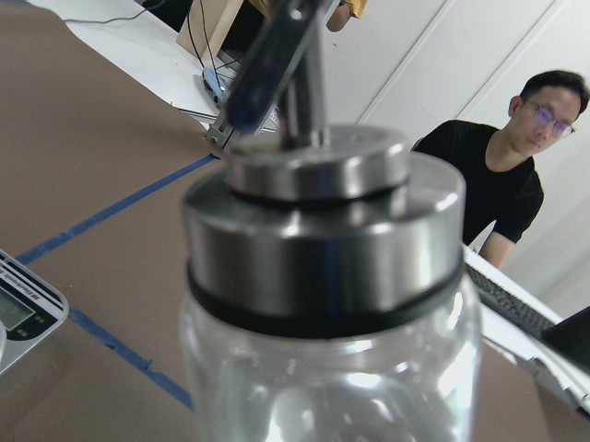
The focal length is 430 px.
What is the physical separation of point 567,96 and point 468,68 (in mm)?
1180

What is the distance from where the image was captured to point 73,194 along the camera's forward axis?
1.361ft

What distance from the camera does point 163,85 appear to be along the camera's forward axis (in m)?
0.984

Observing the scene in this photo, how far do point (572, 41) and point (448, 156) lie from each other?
1231 mm

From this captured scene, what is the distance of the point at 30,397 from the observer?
26.4cm

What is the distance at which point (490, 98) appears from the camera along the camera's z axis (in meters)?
2.240

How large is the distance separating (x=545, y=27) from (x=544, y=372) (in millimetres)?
1902

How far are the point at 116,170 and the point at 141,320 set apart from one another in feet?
0.668

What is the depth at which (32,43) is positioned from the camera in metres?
0.588

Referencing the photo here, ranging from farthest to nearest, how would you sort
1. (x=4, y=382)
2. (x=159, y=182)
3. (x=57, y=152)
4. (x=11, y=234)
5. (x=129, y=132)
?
1. (x=129, y=132)
2. (x=159, y=182)
3. (x=57, y=152)
4. (x=11, y=234)
5. (x=4, y=382)

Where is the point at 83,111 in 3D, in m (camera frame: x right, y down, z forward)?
(-0.265, -0.134, 0.531)

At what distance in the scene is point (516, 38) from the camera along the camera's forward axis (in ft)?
6.947

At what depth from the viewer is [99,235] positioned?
39.5cm

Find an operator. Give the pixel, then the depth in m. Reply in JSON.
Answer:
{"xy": [516, 176], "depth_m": 1.368}

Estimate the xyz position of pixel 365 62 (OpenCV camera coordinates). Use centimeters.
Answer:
(37.8, -86.0, 232.5)

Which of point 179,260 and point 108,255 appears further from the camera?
point 179,260

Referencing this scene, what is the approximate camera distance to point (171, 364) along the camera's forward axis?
33.7cm

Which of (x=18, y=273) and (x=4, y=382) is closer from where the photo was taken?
(x=4, y=382)
